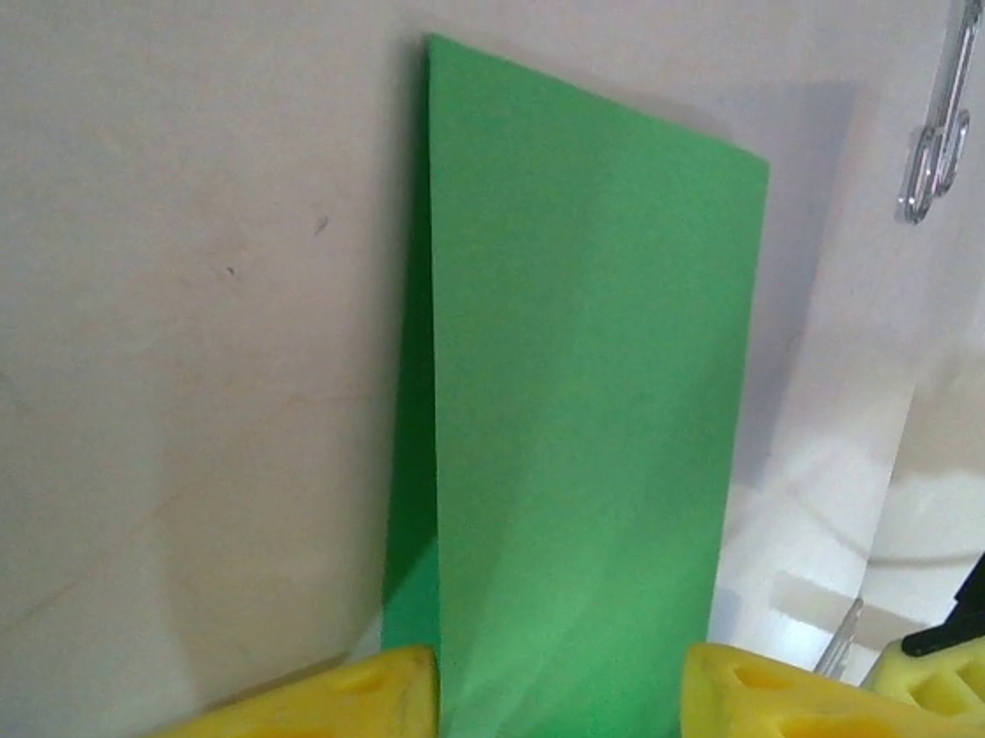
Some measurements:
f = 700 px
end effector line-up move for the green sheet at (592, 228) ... 5 mm to the right, 53 mm up
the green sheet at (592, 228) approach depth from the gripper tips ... 37 mm
